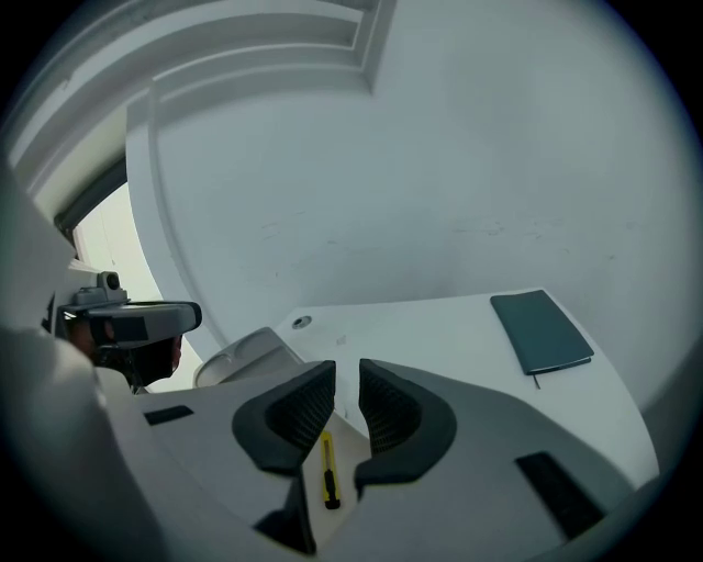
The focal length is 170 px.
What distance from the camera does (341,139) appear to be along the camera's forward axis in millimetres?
552

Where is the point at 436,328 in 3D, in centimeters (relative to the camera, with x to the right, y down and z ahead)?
(18.7, 11.2, 33.1)

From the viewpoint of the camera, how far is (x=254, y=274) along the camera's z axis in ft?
1.772

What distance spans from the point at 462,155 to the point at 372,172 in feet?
1.177

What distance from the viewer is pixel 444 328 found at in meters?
0.323

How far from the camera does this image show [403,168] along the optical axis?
618mm

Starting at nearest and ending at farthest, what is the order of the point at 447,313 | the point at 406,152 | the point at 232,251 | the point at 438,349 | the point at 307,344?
the point at 438,349 → the point at 447,313 → the point at 307,344 → the point at 232,251 → the point at 406,152

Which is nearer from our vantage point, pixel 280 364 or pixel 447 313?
pixel 280 364

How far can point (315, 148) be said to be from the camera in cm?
52.6

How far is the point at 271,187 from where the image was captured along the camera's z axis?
1.645ft

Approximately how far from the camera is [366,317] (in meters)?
0.445

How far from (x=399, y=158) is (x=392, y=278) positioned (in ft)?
1.772

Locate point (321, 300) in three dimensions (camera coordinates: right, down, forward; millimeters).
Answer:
(-119, 91, 660)

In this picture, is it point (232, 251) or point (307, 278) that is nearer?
point (232, 251)

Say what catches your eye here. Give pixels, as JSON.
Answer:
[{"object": "yellow utility knife", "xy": [328, 470]}]

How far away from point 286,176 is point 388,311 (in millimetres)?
562

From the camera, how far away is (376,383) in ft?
0.257

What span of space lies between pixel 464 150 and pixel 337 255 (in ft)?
1.886
